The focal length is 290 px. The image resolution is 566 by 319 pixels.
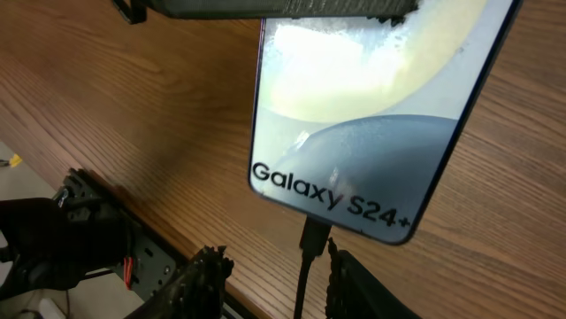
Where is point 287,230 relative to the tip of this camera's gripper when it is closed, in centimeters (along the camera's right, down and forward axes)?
(0.9, 5.1, 24.3)

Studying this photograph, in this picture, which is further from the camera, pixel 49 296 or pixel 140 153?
pixel 49 296

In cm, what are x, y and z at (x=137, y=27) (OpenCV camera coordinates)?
(-22.9, -20.9, 45.7)

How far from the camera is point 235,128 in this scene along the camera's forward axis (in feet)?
1.237

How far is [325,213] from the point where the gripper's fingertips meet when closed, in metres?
0.036

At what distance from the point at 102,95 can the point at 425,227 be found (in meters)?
0.503

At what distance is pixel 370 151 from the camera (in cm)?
10.4

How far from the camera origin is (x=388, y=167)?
104 millimetres

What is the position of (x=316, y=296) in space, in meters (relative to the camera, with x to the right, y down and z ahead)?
(0.040, 0.154, 0.319)

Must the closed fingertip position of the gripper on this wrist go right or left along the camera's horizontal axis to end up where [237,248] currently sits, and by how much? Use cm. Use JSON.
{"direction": "left", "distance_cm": 5.3}

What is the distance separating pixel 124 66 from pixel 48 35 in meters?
0.213

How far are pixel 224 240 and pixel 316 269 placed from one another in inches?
4.75

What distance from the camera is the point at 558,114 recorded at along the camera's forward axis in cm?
26.7

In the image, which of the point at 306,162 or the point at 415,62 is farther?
the point at 306,162

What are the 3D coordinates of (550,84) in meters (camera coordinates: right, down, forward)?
(0.258, -0.070, 0.272)

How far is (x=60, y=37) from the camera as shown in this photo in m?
0.517

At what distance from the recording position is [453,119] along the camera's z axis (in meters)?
0.089

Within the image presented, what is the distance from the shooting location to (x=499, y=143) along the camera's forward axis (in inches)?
11.00

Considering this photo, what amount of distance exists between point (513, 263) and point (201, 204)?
345 mm

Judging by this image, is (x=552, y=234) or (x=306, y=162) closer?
(x=306, y=162)

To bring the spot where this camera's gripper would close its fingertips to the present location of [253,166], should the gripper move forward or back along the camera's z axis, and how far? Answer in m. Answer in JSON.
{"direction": "forward", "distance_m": 0.034}

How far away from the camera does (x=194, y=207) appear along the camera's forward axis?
1.258 ft

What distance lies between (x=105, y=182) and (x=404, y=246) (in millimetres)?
428

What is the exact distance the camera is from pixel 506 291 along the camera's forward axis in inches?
10.41

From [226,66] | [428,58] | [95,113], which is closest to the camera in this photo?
[428,58]

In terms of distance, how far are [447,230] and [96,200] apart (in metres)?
0.444

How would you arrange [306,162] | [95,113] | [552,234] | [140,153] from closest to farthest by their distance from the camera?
1. [306,162]
2. [552,234]
3. [140,153]
4. [95,113]
